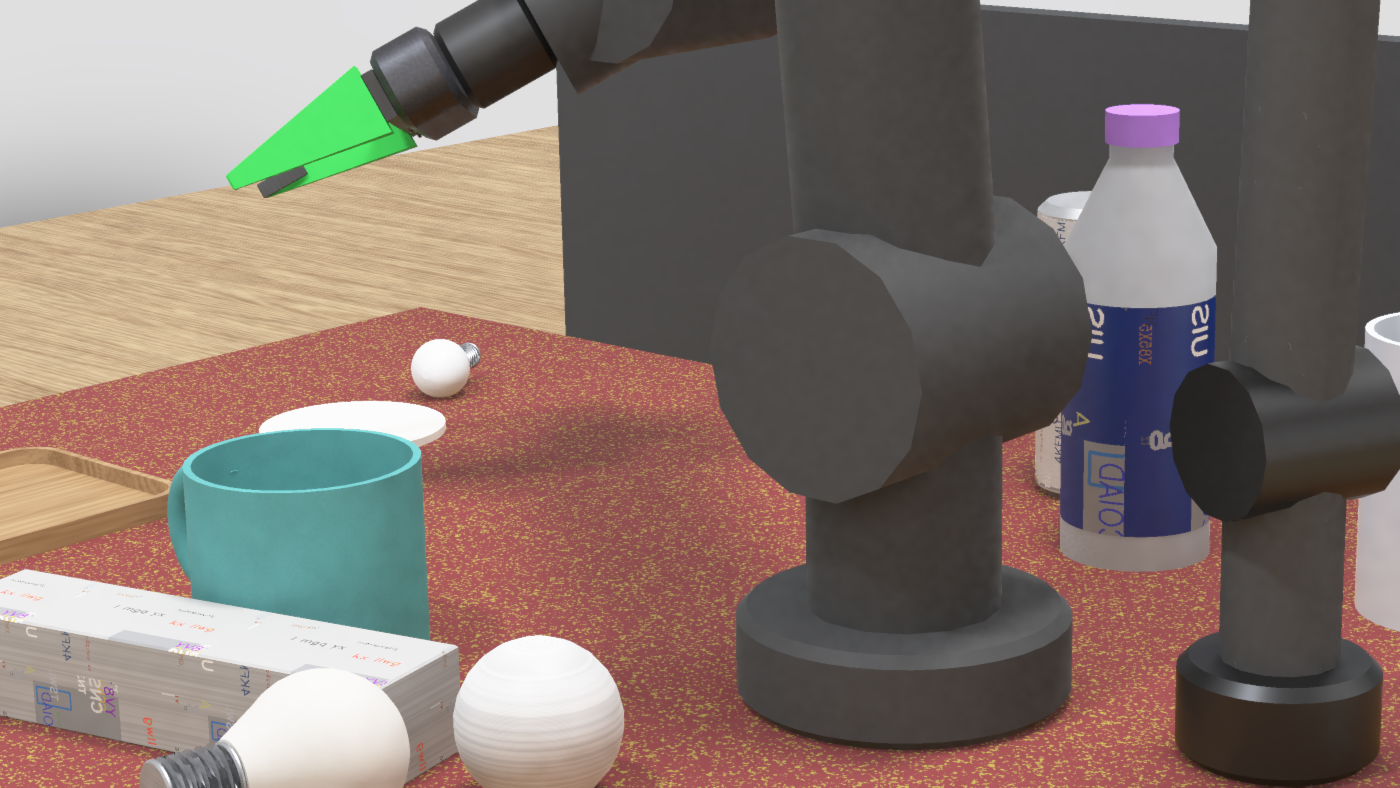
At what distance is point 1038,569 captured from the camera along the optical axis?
1149 millimetres

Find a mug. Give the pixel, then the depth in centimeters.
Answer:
(307,533), 99.5 centimeters

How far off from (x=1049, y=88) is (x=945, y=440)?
0.57 meters

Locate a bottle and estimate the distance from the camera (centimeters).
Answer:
(1136, 353), 112.0 centimeters

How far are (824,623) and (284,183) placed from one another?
15.47 inches

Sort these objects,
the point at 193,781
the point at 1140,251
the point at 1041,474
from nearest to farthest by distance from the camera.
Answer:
the point at 193,781, the point at 1140,251, the point at 1041,474

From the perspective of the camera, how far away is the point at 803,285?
0.94 meters

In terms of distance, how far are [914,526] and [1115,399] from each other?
0.20m

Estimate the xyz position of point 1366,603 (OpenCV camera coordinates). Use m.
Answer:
(0.261, 0.082, 1.080)

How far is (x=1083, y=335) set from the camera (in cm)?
98.4

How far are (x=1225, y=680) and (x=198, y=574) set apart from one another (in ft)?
1.23

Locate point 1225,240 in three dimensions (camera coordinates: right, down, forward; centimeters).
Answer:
(27.1, -7.9, 142.2)

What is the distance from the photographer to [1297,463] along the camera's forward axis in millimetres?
893

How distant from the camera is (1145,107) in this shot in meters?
1.13

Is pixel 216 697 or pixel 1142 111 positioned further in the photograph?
pixel 1142 111

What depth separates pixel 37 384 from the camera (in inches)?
183.19

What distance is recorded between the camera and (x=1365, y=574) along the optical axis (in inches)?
42.48

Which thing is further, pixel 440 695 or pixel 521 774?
pixel 440 695

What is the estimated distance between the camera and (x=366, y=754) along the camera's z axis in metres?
0.87
